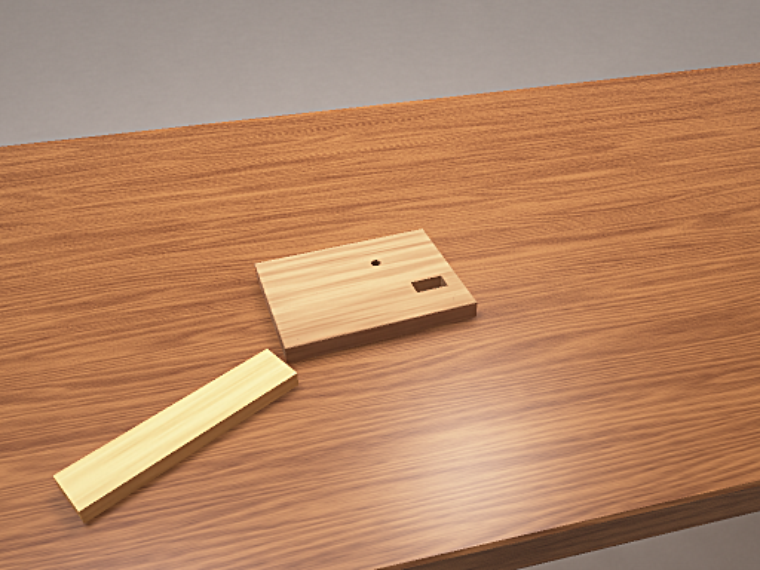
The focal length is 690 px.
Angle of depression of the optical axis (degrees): 37
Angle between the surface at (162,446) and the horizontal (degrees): 1
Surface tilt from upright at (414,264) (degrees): 90
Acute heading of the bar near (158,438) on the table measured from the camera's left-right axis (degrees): 44
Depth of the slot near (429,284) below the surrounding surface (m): 0.01
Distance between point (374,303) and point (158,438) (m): 0.16
